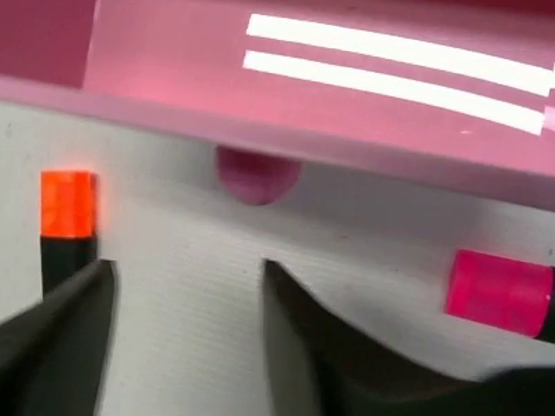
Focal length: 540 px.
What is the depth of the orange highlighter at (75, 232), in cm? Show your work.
Real size ≈ 2.7 cm
Endpoints: (40, 232), (95, 232)
Size in the image = 95 - 40 = 55 px
Depth = focal length · real size / size in the image = 540 · 2.7 / 55 = 26.5 cm
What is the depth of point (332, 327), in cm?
9.7
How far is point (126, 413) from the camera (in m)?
0.270
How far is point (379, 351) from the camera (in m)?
0.086
